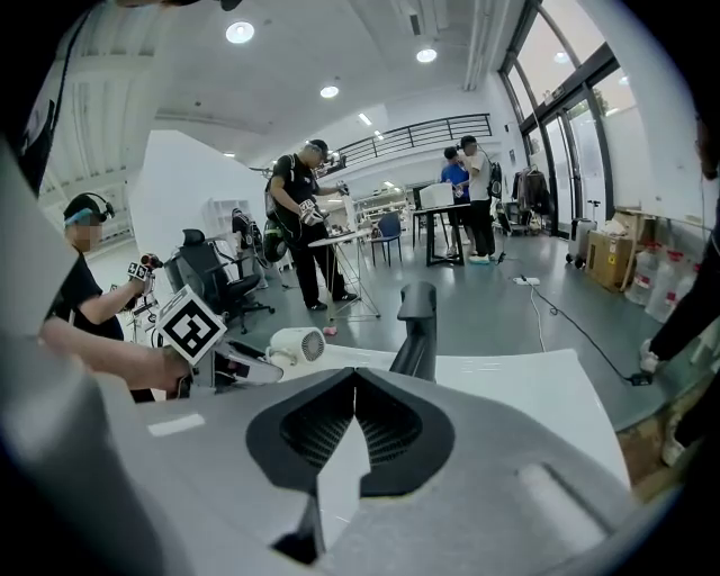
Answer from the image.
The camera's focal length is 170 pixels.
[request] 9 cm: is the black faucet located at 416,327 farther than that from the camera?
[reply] yep
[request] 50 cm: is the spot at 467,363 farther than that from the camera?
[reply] nope
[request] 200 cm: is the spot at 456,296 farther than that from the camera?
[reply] nope
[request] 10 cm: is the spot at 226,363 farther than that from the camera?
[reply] yep
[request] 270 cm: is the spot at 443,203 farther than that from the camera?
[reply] nope
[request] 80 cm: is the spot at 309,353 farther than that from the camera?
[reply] nope
